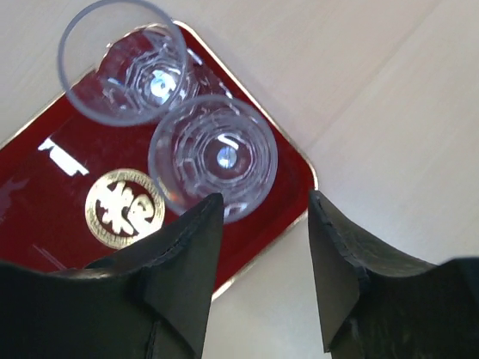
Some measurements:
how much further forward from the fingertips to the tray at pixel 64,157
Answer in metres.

Estimated 0.069 m.

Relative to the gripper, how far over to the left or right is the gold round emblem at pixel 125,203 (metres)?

My estimate is 0.101 m left.

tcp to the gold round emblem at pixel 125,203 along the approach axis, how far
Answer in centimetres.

4.5 cm along the approach axis.

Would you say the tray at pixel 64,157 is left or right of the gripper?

Hmm, left.

